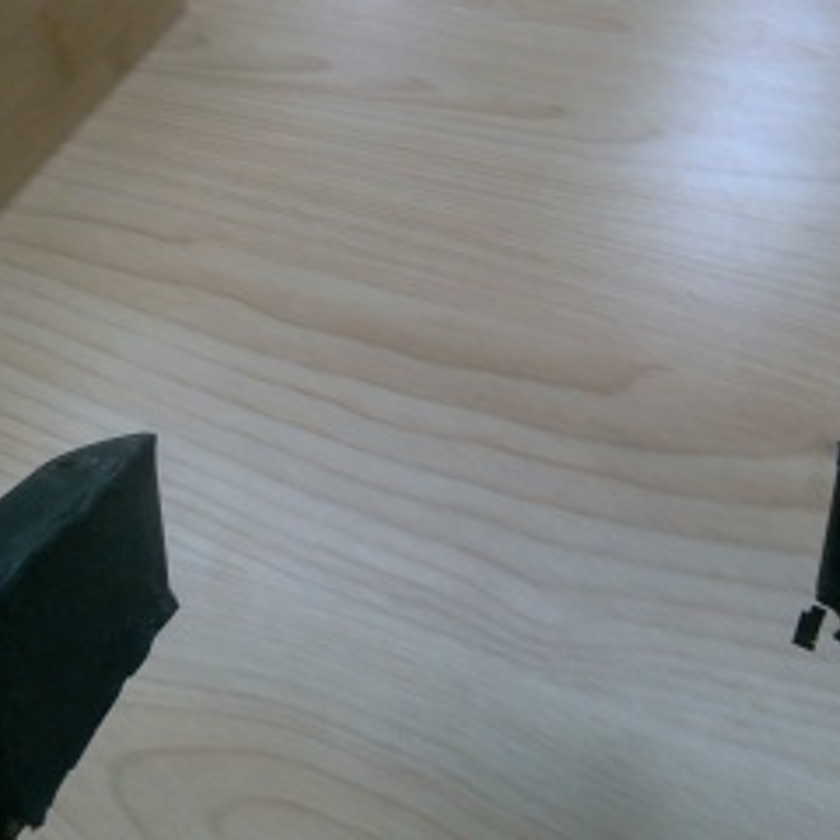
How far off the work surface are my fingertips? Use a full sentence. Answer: The tool tip's height over the work surface is 5.8 cm.
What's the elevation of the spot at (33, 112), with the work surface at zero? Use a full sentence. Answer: Relative to the work surface, the height of the spot at (33, 112) is 1.6 cm.
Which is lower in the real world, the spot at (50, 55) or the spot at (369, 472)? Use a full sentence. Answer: Of the spot at (50, 55) and the spot at (369, 472), the spot at (369, 472) is lower.
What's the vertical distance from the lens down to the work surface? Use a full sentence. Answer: The lens's height over the work surface is 15.6 cm.
